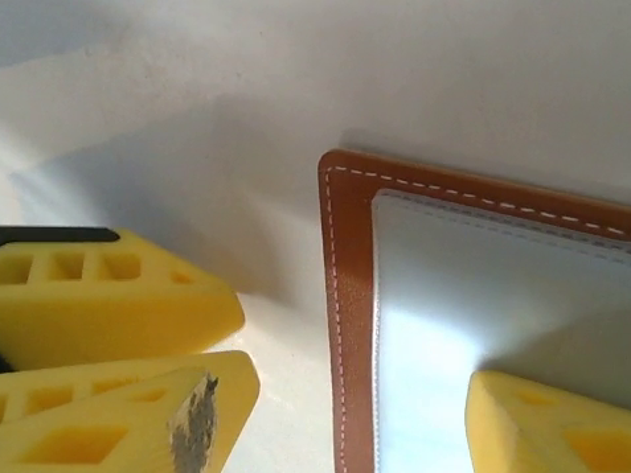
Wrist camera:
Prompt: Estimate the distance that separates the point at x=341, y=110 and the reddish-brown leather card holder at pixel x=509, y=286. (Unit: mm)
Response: 42 mm

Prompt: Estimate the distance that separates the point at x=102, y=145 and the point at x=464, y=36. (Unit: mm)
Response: 125 mm

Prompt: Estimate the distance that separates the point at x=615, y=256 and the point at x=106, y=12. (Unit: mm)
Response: 124 mm

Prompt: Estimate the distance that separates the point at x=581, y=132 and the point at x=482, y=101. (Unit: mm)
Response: 15 mm

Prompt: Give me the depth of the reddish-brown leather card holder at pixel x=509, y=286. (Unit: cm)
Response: 8.3 cm

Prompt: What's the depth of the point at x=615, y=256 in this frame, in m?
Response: 0.070 m

